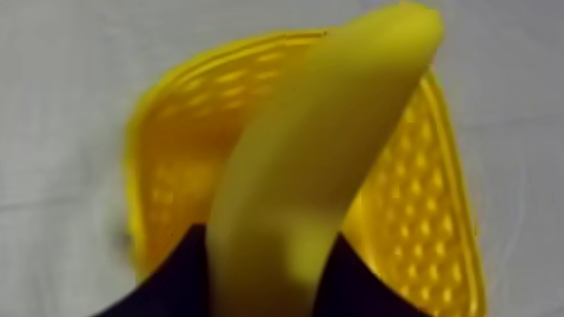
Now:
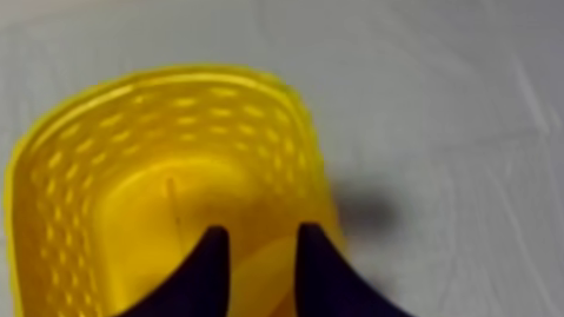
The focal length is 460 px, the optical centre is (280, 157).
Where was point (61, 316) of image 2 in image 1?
hidden
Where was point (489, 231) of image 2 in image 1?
[553, 203]
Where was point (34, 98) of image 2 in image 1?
[117, 44]
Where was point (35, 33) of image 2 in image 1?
out of view
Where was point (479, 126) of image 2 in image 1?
[550, 104]
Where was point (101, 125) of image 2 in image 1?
[225, 85]
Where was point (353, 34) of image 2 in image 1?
[444, 3]
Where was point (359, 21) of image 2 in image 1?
out of view
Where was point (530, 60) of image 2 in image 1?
out of view
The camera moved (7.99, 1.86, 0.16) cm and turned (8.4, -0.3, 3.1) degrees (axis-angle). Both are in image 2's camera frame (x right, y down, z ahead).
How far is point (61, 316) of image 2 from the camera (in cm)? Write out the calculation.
Same point in image 1: hidden, so can't triangulate
Depth by eye ≈ 24.0 cm
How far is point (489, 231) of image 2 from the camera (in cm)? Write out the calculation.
Same point in image 1: (553, 203)
Lens distortion: too large to triangulate
Depth by eye ≈ 34.7 cm
